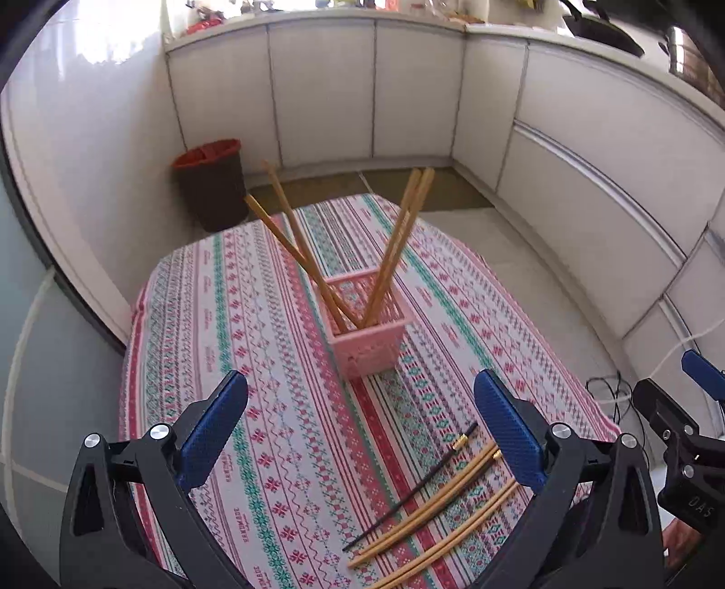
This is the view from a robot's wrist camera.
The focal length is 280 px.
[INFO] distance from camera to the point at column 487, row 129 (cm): 88.9
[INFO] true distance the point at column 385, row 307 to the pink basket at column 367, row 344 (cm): 4.8
